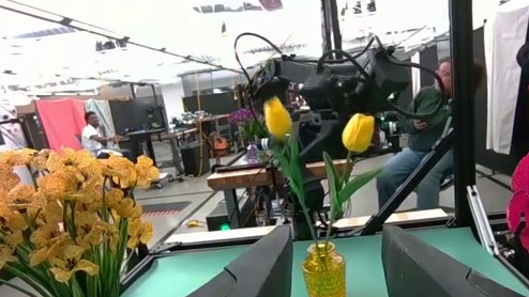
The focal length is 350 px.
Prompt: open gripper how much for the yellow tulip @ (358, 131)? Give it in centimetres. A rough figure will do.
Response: approximately 4 centimetres

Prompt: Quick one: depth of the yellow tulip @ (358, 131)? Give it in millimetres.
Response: approximately 454 millimetres

